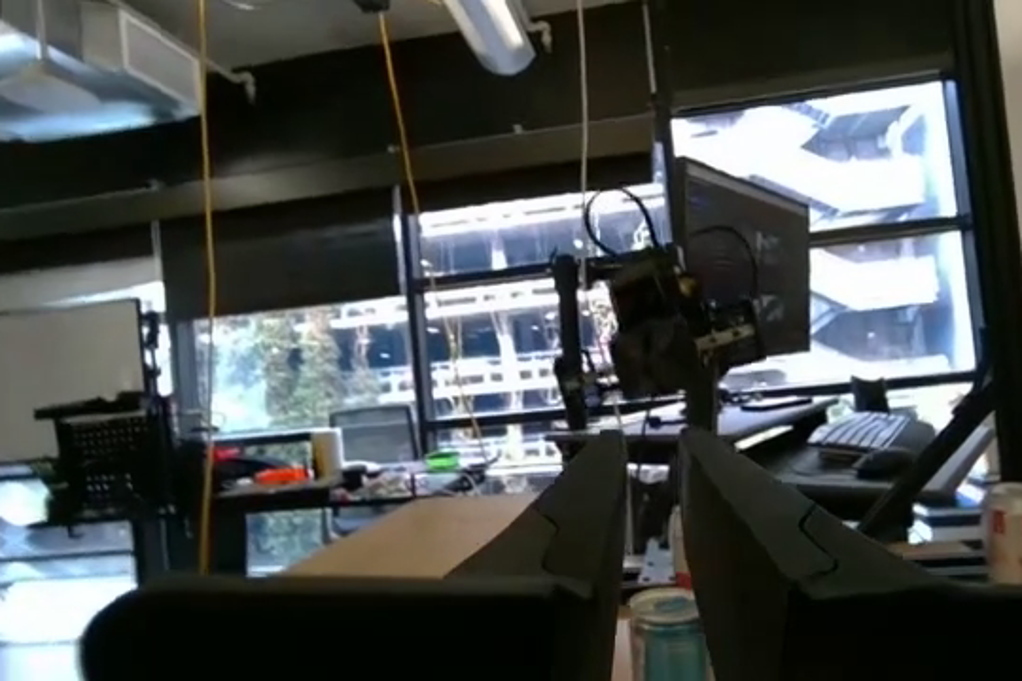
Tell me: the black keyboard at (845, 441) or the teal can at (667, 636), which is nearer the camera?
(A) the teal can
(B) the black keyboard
A
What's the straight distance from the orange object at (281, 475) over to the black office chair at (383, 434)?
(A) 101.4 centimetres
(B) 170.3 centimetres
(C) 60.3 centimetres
A
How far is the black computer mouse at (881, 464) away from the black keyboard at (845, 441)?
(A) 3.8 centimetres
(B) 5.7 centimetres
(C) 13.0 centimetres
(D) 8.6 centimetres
C
